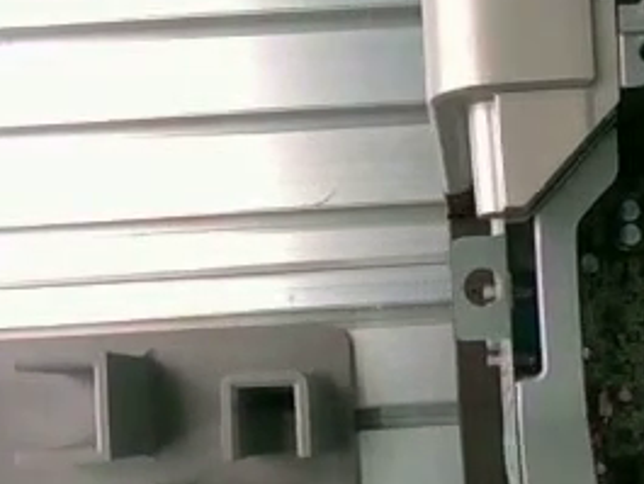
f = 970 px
Operator: the camera and the spot at pixel (173, 453) less than 20 cm apart?
Robot: No.
Operator: If I drew a straight line from the spot at pixel (173, 453) to the spot at pixel (47, 475), how long would it be? Roughly is fine.
Robot: 5 cm.
Operator: the depth at the spot at pixel (618, 93)? Roughly is fine.
Robot: 21 cm.
Operator: In three-dimensional space, how far apart are the spot at pixel (526, 217) and the spot at pixel (249, 193)? Roughly is fine.
Robot: 19 cm.
